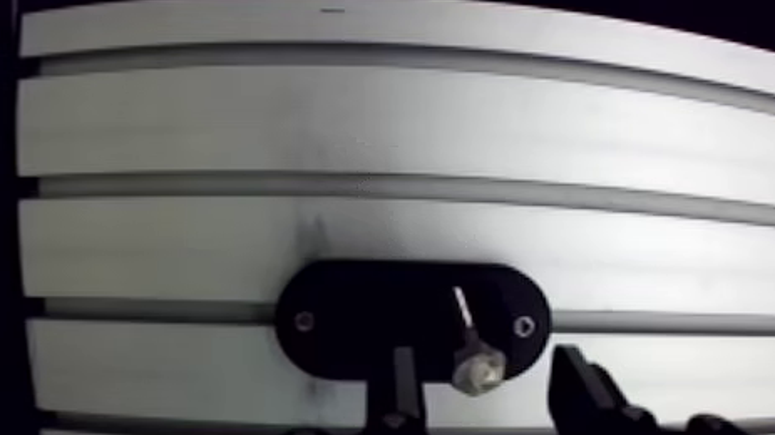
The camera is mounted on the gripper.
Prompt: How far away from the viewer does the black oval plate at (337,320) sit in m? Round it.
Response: 0.23

